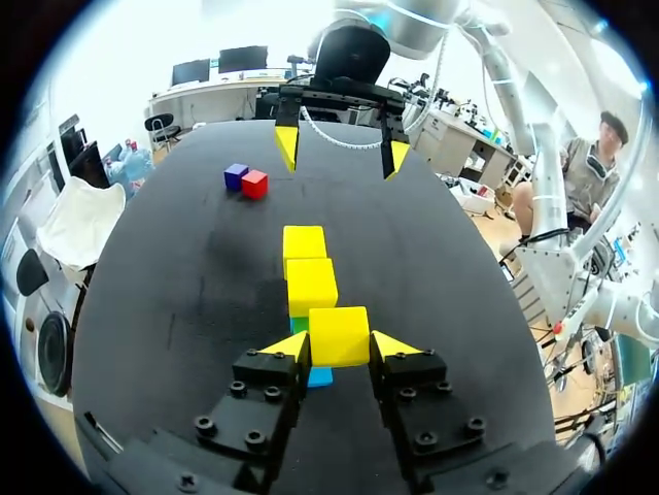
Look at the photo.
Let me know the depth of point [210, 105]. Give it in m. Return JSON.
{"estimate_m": 2.125}
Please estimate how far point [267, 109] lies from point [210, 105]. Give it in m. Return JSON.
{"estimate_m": 1.298}
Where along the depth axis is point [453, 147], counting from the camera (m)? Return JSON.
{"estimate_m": 1.625}
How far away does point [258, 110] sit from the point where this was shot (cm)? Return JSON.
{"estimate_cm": 180.0}
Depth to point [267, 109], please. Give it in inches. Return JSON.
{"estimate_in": 69.4}
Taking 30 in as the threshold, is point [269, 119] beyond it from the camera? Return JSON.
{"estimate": true}
